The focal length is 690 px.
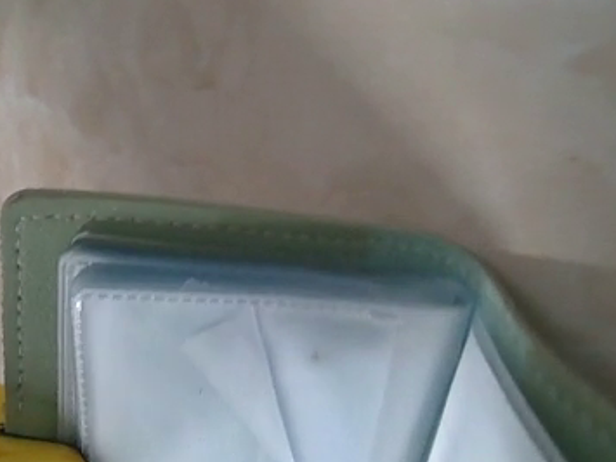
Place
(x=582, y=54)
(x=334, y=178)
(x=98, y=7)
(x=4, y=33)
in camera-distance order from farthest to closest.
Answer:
(x=4, y=33)
(x=98, y=7)
(x=334, y=178)
(x=582, y=54)

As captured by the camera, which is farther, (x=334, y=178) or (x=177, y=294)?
(x=334, y=178)

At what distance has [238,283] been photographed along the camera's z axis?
0.108 meters

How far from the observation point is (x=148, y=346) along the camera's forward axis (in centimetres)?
11.2

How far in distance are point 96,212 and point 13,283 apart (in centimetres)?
1.9

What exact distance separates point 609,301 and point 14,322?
9.5 centimetres

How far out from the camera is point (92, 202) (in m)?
0.108

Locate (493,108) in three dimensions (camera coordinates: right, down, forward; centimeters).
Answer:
(2.9, -1.9, 10.9)

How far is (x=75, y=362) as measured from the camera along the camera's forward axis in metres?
0.113

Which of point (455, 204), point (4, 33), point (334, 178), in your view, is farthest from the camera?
point (4, 33)

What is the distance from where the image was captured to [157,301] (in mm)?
108

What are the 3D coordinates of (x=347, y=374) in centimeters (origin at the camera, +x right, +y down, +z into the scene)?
(0.7, 2.5, 11.7)

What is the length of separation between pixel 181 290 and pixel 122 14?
0.108 m

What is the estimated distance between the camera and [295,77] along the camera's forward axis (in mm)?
141

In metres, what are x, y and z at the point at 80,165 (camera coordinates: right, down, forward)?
(-0.076, -0.021, 0.231)

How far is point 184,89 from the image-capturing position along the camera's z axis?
17.2 cm

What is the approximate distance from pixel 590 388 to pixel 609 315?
0.50 inches

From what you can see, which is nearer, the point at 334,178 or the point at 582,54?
the point at 582,54

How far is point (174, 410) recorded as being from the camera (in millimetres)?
118

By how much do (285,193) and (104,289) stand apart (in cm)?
5.6

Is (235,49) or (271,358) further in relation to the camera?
(235,49)

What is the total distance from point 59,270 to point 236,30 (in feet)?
0.231

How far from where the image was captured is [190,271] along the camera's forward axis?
108 millimetres
